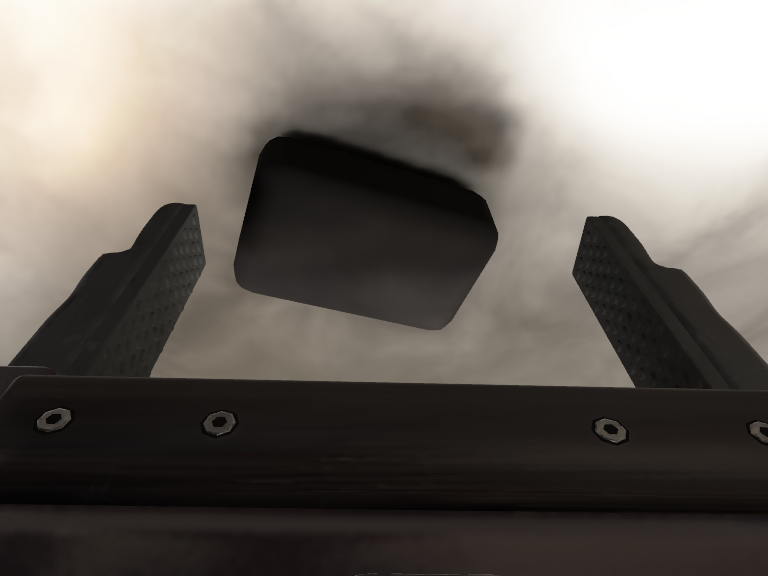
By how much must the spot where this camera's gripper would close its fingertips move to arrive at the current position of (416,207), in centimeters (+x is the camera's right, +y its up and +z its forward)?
(0.7, 1.0, 0.5)

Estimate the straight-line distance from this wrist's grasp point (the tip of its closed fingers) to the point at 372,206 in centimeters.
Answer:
1.2

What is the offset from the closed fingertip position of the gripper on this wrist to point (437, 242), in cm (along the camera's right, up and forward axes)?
(1.4, 0.0, 0.9)

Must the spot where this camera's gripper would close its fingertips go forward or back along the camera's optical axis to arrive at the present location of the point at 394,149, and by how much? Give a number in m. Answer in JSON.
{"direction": "forward", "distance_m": 0.020}

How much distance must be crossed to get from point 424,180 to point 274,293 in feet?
0.202

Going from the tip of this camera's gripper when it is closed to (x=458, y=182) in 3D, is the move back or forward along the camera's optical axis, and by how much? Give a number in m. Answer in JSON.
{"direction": "forward", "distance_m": 0.030}

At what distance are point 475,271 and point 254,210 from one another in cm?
7.3

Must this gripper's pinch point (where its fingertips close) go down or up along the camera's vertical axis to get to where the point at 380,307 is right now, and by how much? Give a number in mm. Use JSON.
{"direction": "down", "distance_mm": 21}

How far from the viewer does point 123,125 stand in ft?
0.562

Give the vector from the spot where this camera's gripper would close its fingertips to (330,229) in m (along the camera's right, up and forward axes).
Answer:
(-0.018, 0.003, 0.003)

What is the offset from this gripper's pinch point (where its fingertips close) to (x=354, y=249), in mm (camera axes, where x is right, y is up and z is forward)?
(-12, -2, 9)

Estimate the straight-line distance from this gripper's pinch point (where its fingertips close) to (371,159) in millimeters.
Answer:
37

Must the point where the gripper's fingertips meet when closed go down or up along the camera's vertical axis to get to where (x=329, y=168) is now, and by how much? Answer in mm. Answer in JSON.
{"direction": "up", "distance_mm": 21}

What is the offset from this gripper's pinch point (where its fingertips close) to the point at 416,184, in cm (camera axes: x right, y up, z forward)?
(0.8, 1.9, 1.4)

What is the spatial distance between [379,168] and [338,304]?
47 millimetres

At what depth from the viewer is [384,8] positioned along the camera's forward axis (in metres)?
0.154

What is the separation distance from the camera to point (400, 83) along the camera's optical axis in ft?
0.553

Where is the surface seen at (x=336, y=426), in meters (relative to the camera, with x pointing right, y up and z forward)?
(-0.006, -0.018, 0.071)

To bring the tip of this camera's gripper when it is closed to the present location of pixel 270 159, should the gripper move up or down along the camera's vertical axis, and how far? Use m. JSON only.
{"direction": "up", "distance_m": 0.023}

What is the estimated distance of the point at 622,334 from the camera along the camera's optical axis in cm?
13.3
